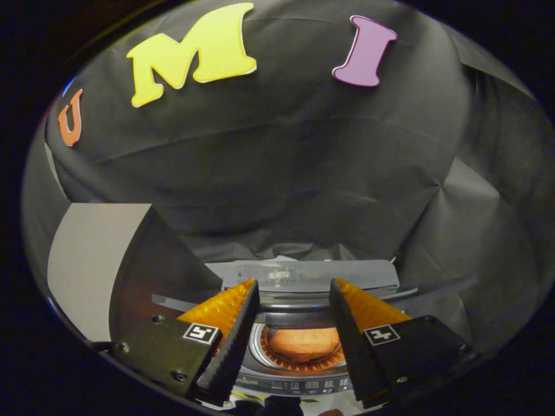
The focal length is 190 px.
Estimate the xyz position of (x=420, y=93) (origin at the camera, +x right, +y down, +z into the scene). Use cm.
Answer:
(35.4, -35.1, 27.2)

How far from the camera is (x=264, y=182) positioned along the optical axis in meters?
0.62

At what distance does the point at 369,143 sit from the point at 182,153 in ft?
1.84

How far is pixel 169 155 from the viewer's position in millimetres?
480

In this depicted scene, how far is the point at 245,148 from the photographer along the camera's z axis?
1.631 feet

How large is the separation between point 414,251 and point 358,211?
0.30 meters

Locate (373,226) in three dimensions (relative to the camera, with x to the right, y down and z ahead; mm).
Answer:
(397, 87, 696)

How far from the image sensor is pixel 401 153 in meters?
0.45

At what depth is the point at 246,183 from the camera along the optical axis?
0.62 meters

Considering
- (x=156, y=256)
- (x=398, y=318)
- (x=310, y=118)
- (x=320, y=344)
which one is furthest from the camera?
(x=320, y=344)

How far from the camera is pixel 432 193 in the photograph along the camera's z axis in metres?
0.44

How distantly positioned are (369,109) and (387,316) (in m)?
0.54

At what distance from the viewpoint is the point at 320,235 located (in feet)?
2.86

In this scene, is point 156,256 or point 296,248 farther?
point 296,248

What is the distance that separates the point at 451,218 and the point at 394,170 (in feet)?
0.86

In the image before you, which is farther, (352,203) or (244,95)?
(352,203)

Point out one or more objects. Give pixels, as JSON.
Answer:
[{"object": "washing machine", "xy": [300, 370]}, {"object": "lid", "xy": [306, 274]}]

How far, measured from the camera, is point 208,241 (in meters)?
0.94
